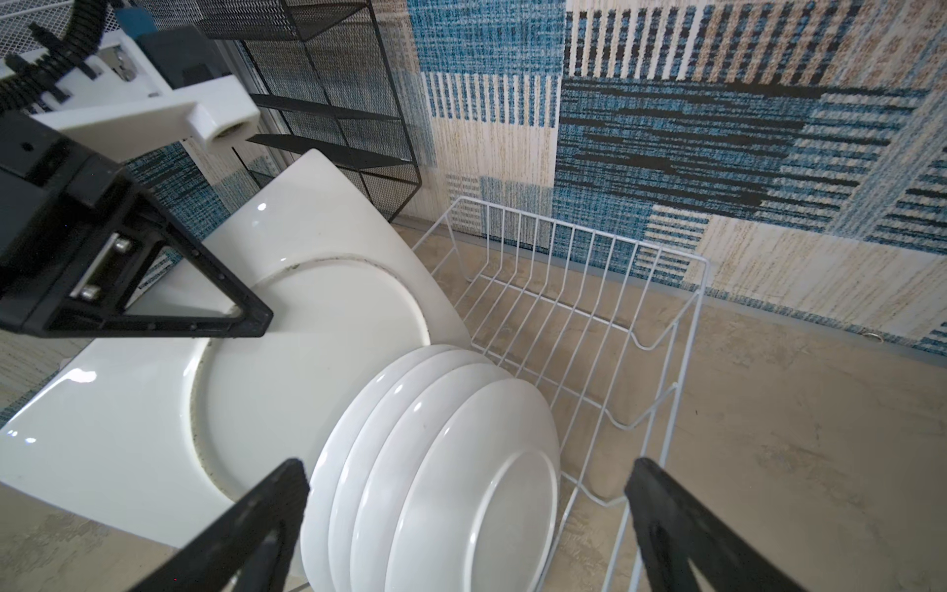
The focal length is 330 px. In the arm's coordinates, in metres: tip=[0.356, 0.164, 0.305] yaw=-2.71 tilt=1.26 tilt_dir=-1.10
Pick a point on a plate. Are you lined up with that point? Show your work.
Plate: at (478, 510)
Where the gripper would land if it went straight down: (498, 575)
Error right in the image ≈ -0.009 m
Error up in the image ≈ 0.026 m
Image right, in the arm's axes = (cos(yaw), sin(yaw)) = (cos(-2.71), sin(-2.71)) = (-0.908, -0.418)
Image up, in the arm's axes = (-sin(yaw), cos(yaw)) = (0.418, -0.908)
Move = error right · image right + error up · image up = -0.009 · (-0.908, -0.418) + 0.026 · (0.418, -0.908) = (0.019, -0.020) m
Goal = tip + move = (0.356, 0.164) + (0.019, -0.020) = (0.375, 0.144) m
Length of the move = √(0.019² + (-0.020)²) = 0.028 m
Lined up (within 0.02 m)? 0.028 ≥ 0.02, so no
